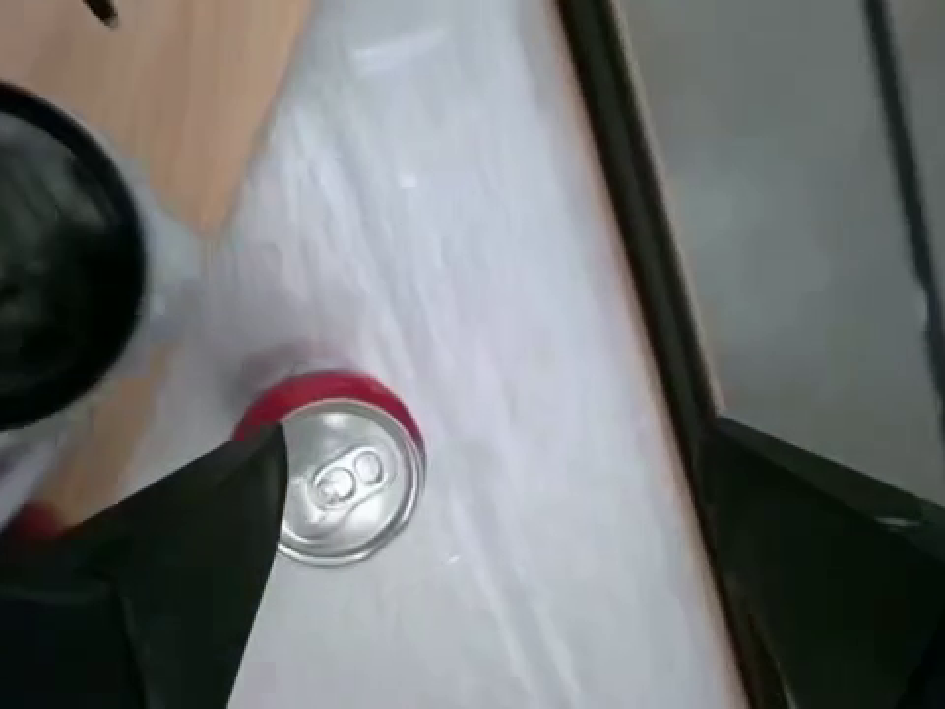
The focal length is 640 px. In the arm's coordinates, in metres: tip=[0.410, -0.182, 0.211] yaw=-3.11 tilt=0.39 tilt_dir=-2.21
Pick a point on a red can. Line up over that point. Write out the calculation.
Red can: at (339, 489)
Going straight down, the gripper lands at: (387, 392)
Offset right in the picture ≈ -0.017 m
Offset up in the picture ≈ -0.029 m
Picture right, in the arm's axes = (cos(yaw), sin(yaw)) = (cos(-3.11), sin(-3.11)) = (-1.000, -0.032)
Picture up, in the arm's axes = (-sin(yaw), cos(yaw)) = (0.032, -1.000)
Move = offset right × picture right + offset up × picture up = -0.017 × (-1.000, -0.032) + (-0.029) × (0.032, -1.000) = (0.016, 0.030) m
New position = tip + move = (0.410, -0.182) + (0.016, 0.030) = (0.426, -0.152) m
Length of the move = √(0.016² + 0.030²) = 0.034 m
Lined up to begin with (within 0.02 m)? 0.034 ≥ 0.02, so no
